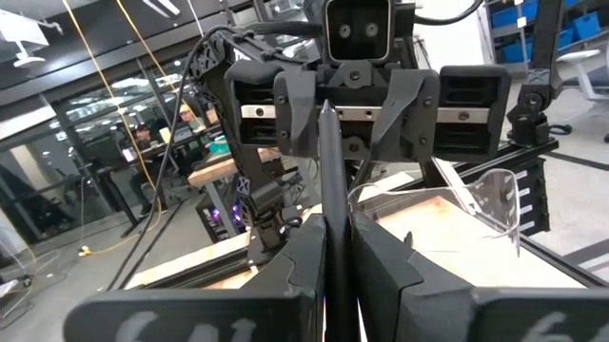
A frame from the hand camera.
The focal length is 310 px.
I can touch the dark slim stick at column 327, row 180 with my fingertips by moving 0.3 cm left, 1.5 cm up and 0.6 cm forward.
